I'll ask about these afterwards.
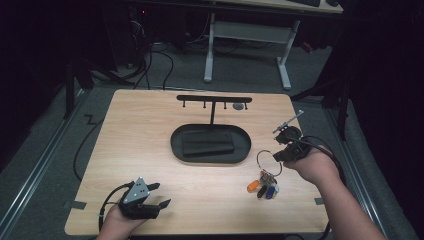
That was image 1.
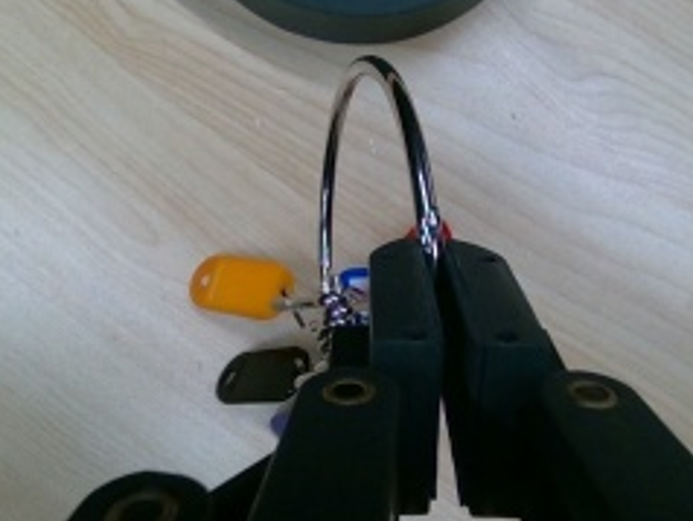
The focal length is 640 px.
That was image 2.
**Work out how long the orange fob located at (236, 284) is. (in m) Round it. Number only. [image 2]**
0.04

